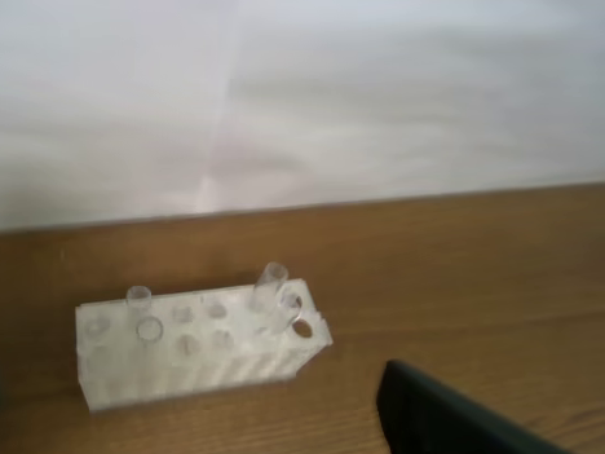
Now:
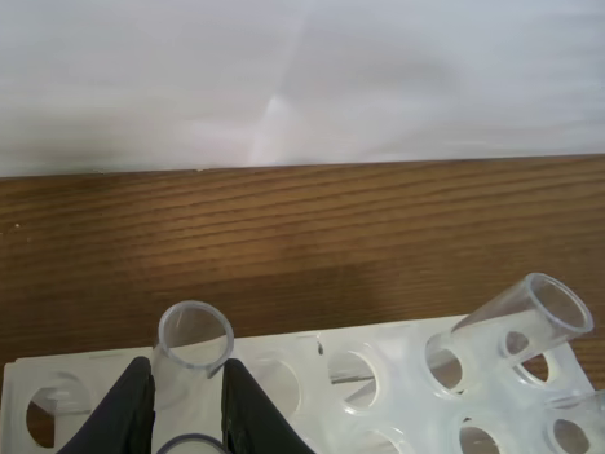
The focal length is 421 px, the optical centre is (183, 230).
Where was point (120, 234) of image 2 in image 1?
[121, 257]
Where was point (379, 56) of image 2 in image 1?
[258, 156]
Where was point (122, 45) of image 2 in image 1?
[122, 159]
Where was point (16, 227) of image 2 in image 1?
[61, 255]
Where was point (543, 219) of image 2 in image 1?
[370, 238]
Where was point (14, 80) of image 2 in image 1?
[65, 177]
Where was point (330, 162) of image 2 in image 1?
[245, 209]
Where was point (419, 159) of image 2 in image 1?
[300, 205]
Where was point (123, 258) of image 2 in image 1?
[124, 270]
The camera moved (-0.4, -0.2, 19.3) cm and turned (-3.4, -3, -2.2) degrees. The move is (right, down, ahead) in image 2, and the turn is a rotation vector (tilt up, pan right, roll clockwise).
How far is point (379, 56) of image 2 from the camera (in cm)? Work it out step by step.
In image 1: (258, 156)
Lens distortion: small
With the camera's turn undone = (258, 156) rotated by (3.4, 3, 2.2) degrees = (285, 132)
Shift in x = 285 - 379 = -94 px
Pixels from centre = 285 - 183 = 102 px
Depth = (focal length × move right - pixels from centre × move ahead) / shift = (421 × (-0.4) - 102 × 19.3) / (-94) = (-168.4 - 1968.6) / (-94) = -2137 / (-94) = 22.7 cm
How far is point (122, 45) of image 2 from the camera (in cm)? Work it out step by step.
In image 1: (122, 159)
Lens distortion: small
With the camera's turn undone = (122, 159) rotated by (3.4, 3, 2.2) degrees = (147, 132)
Shift in y = 132 - 45 = 87 px
Pixels from centre = 132 - 230 = -98 px
Depth = (focal length × move down - pixels from centre × move ahead) / shift = (421 × (-0.2) - (-98) × 19.3) / 87 = (-84.2 - (-1891.4)) / 87 = 1807.2 / 87 = 20.8 cm
